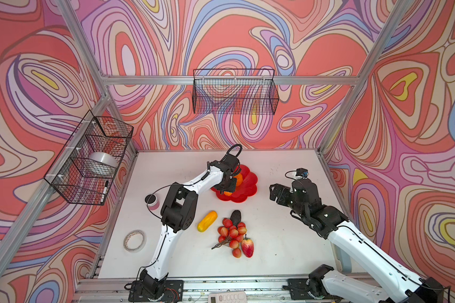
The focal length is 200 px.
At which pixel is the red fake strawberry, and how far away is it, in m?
(247, 245), 0.817 m
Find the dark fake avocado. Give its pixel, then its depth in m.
(235, 217), 0.906 m
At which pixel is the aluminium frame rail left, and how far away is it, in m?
(63, 157), 0.687 m
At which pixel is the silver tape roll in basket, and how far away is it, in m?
(99, 163), 0.712 m
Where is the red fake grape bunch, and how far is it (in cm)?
(230, 234), 81.1 cm
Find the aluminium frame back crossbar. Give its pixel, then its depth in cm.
(105, 80), 90.7 cm
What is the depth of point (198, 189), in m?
0.62
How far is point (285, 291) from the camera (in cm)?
75.9
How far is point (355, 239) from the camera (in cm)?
48.3
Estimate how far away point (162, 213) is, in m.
0.61
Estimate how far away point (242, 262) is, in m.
0.82
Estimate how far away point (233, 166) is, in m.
0.85
